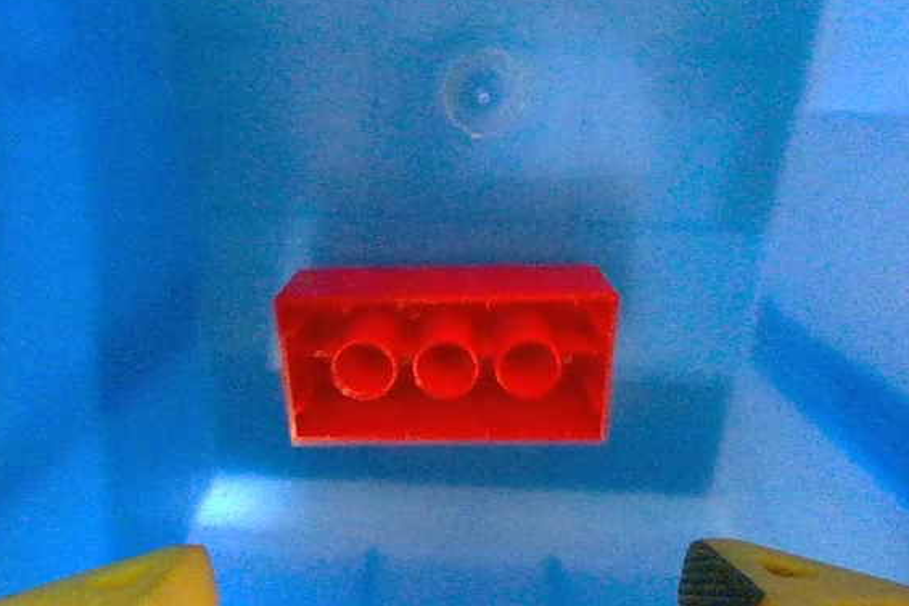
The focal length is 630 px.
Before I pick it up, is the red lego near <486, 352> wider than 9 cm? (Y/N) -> N
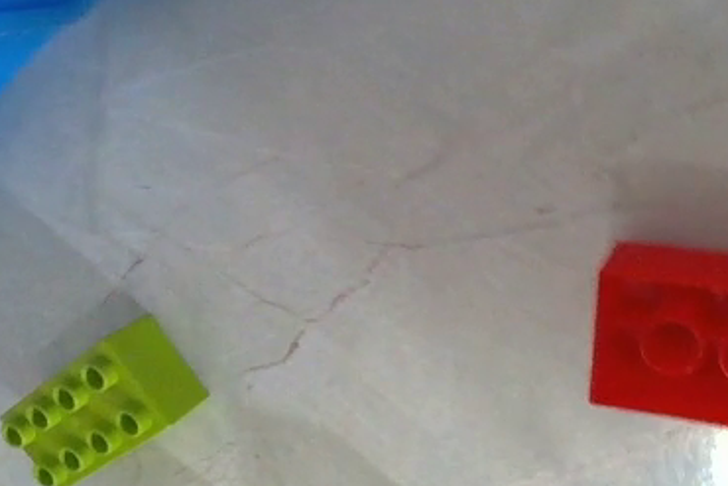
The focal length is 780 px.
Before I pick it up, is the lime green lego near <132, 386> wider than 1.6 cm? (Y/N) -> Y
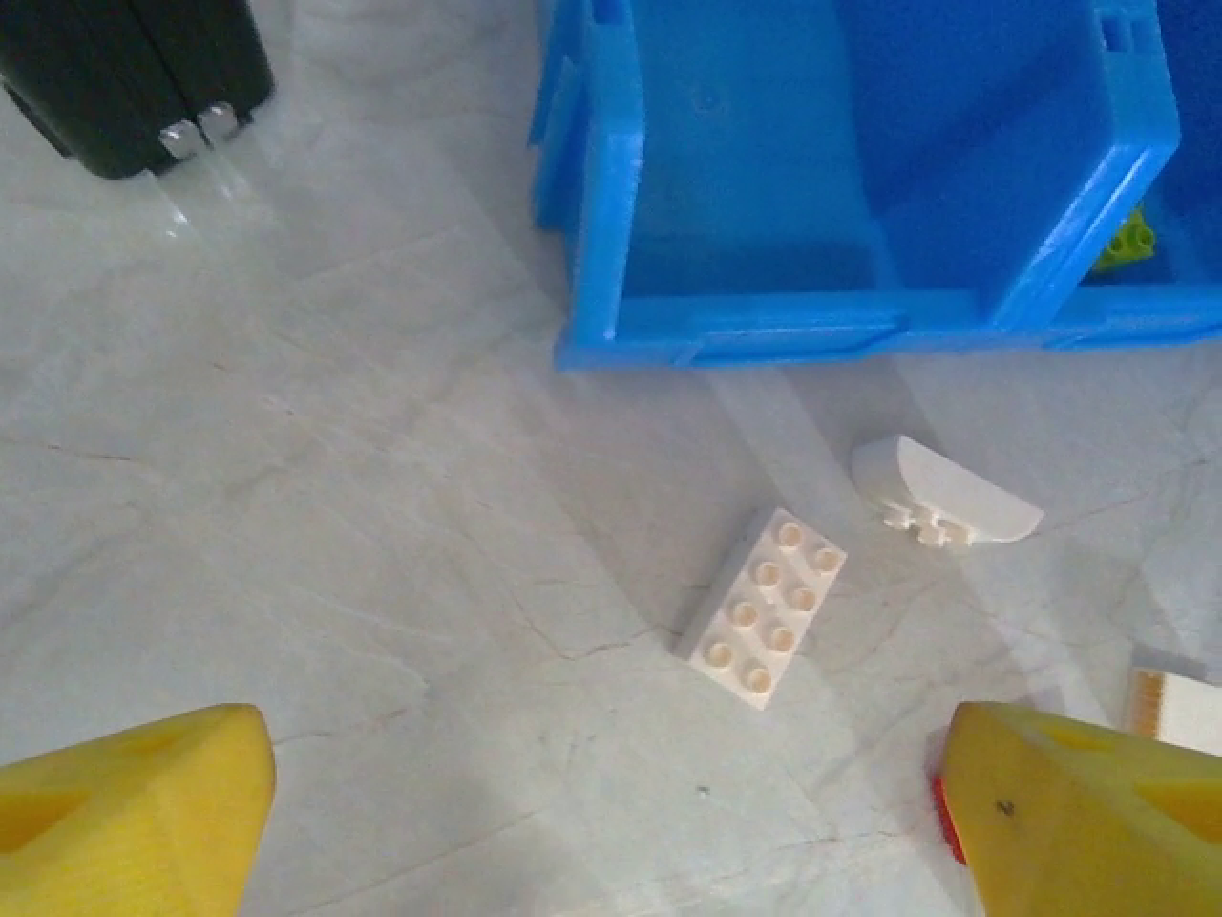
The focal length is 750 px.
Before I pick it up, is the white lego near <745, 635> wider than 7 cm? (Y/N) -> N
